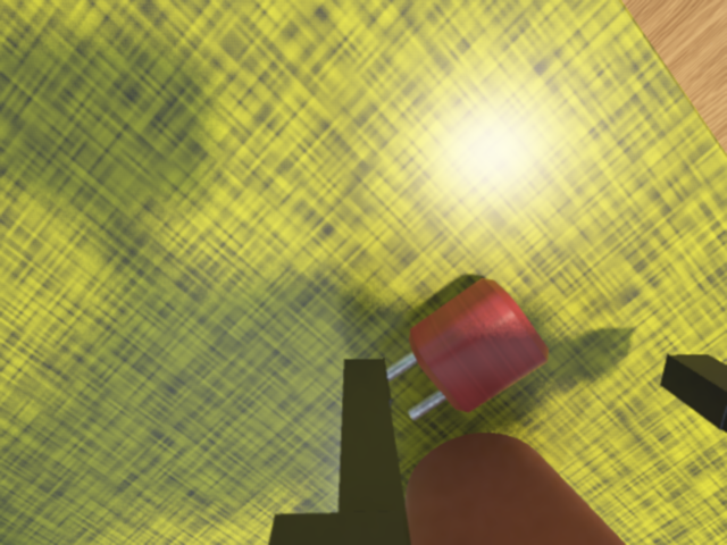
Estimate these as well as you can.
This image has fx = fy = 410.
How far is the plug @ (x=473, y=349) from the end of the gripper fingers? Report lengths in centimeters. Approximately 2.0 centimeters
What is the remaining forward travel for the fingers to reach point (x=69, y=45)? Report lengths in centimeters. Approximately 2.4 centimeters
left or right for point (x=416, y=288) Left
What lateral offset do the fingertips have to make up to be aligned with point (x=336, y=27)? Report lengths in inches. 2.4 inches to the left
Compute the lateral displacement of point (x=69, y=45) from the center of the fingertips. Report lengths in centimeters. 14.2 centimeters to the left
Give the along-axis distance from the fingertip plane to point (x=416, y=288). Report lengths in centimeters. Approximately 2.5 centimeters
